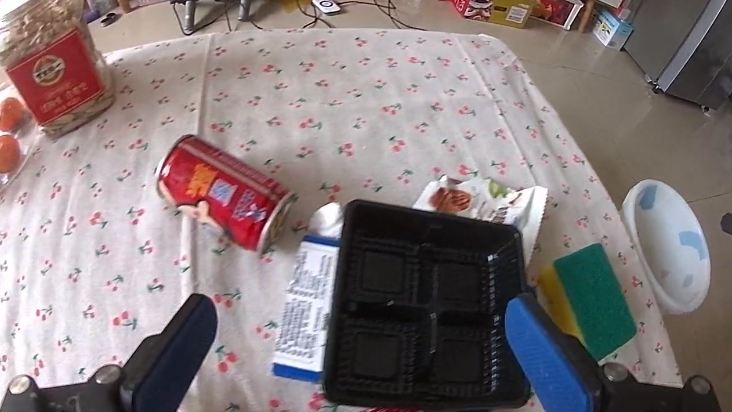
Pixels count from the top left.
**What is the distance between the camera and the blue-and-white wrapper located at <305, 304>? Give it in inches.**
7.9 inches

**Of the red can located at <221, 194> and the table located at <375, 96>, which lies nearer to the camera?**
the red can

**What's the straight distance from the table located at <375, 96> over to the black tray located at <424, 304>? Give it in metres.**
0.216 metres

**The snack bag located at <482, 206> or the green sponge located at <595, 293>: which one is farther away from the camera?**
the snack bag

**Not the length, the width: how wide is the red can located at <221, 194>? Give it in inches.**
1.7 inches

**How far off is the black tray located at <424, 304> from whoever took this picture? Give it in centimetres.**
18.5 centimetres

